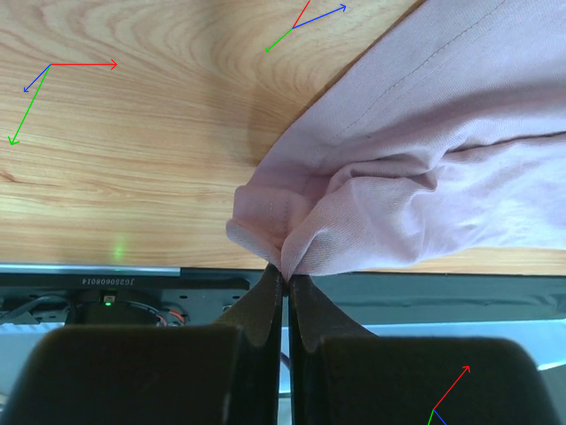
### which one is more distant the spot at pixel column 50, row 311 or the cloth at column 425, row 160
spot at pixel column 50, row 311

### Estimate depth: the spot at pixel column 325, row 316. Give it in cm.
8.3

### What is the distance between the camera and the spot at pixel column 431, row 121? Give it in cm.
14.4

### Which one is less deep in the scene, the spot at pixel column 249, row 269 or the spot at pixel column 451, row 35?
spot at pixel column 451, row 35

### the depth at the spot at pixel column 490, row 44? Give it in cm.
12.1

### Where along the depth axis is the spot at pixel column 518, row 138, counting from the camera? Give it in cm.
15.4

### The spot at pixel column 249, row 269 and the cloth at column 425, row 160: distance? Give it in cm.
16.0

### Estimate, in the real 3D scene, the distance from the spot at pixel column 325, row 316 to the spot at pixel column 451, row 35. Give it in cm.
10.5

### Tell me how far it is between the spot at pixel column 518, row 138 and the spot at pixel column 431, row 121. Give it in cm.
4.5

